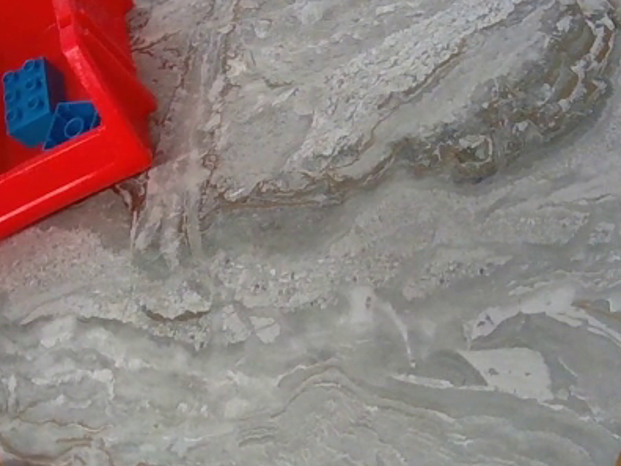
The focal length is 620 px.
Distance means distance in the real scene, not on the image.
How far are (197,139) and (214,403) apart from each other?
14.7cm

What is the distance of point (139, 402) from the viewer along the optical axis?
0.297 metres

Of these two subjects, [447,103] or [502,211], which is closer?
[502,211]

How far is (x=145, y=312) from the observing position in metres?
0.315

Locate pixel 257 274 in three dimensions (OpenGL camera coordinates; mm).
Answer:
(-26, -20, -300)

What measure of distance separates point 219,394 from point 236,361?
1.7 cm

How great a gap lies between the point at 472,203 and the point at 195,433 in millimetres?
164

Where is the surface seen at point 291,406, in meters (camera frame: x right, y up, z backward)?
(-0.008, -0.077, -0.269)

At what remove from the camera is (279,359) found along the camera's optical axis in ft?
0.916

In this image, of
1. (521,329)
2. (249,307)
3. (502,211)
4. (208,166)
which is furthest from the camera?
(208,166)

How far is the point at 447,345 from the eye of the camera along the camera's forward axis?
10.06 inches

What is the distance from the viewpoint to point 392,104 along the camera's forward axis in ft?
1.010

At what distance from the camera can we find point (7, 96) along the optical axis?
14.93 inches

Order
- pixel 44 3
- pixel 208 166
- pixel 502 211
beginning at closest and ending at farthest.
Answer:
pixel 502 211 < pixel 208 166 < pixel 44 3

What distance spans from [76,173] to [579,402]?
10.11 inches

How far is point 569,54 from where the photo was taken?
0.284 metres

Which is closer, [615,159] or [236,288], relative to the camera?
[615,159]

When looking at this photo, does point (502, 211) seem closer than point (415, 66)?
Yes

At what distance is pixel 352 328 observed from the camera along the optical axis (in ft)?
0.894

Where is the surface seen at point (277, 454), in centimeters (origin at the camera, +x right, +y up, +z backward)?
(-1.4, -9.6, -26.4)

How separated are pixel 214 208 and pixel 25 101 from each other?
14.9 centimetres

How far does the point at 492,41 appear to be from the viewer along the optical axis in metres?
0.301
